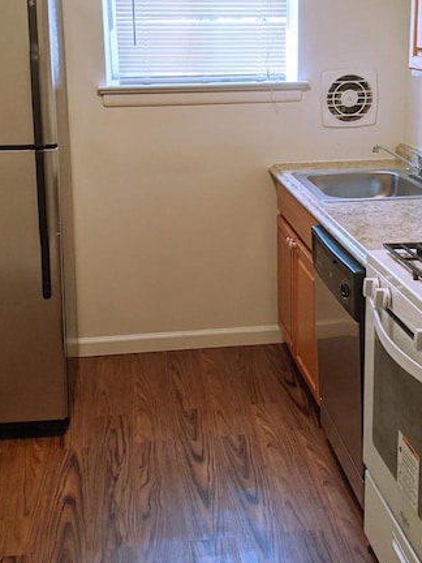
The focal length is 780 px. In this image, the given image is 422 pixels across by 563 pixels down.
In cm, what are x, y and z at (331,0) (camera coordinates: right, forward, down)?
(55, 343, -128)

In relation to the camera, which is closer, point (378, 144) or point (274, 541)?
point (274, 541)

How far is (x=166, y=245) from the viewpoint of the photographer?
368cm

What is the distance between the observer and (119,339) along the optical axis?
3.80 m

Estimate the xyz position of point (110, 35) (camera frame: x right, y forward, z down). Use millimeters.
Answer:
(-453, 3399, -1096)

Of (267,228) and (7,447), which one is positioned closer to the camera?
(7,447)

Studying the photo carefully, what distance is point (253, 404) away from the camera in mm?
3329

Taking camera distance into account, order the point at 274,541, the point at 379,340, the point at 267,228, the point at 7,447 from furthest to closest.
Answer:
the point at 267,228, the point at 7,447, the point at 274,541, the point at 379,340

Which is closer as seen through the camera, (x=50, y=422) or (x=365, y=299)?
(x=365, y=299)

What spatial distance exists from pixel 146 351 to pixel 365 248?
179 centimetres

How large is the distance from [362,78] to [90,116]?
1.27 metres

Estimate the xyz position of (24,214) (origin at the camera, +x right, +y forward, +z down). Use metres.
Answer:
(-0.69, 2.89, -0.25)

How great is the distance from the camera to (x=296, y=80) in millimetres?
3536

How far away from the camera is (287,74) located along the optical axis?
3.56 metres

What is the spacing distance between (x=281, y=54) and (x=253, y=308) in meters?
1.23

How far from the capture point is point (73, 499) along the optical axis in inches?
108

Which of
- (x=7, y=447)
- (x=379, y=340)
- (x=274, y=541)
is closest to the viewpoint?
(x=379, y=340)

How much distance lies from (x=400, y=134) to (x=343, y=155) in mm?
299

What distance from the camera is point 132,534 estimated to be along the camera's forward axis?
256 cm

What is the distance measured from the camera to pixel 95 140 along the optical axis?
350 cm

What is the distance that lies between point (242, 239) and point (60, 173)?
39.0 inches

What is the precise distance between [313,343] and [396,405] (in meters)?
1.00

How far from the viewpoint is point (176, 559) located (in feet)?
8.02
